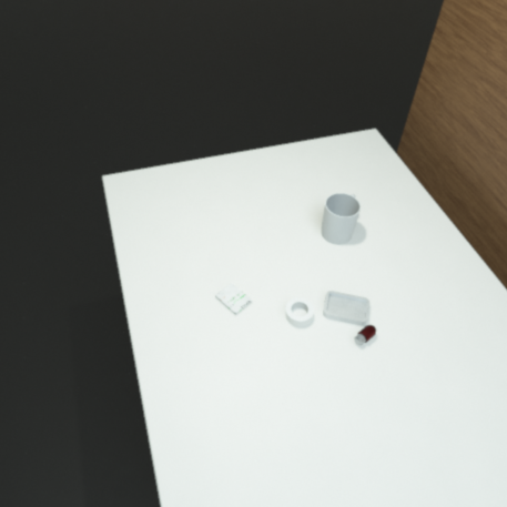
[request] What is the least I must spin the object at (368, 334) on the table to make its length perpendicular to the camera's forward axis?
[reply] 40 degrees
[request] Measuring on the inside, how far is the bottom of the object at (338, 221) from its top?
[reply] 7.7 cm
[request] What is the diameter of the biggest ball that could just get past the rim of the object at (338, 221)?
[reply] 6.7 cm
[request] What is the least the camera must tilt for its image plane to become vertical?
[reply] 49 degrees
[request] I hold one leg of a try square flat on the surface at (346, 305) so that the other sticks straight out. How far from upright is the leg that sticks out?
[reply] 0 degrees
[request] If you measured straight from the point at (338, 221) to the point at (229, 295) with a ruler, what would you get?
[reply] 25.8 cm
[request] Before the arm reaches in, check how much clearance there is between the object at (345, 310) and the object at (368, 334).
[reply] 0.8 cm
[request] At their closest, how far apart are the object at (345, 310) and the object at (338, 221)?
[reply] 12.8 cm
